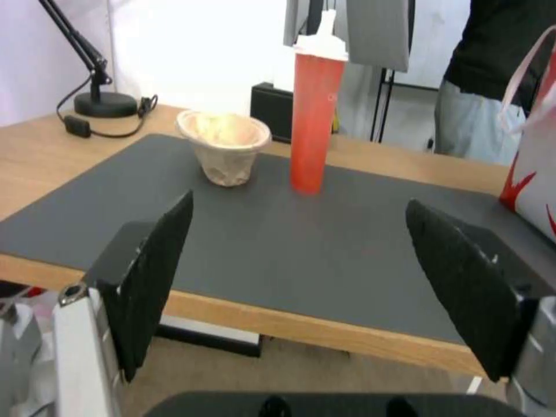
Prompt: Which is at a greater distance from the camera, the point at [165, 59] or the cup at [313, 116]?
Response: point at [165, 59]

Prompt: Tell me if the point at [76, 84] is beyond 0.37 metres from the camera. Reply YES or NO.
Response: YES

